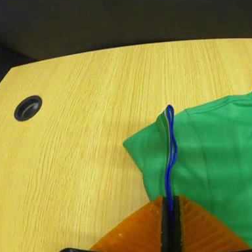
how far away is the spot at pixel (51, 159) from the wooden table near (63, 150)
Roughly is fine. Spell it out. twenty-one millimetres
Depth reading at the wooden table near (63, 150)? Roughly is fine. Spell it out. two hundred forty-four millimetres
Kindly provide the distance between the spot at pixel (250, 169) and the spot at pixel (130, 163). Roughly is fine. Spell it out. one hundred nineteen millimetres
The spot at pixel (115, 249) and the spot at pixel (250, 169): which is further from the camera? the spot at pixel (250, 169)
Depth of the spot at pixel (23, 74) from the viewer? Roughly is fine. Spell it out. three hundred ninety-five millimetres
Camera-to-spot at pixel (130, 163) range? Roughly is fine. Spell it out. two hundred eleven millimetres
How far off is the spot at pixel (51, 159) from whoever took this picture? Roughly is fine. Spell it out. two hundred forty-one millimetres
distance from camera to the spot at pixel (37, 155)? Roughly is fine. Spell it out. two hundred fifty millimetres
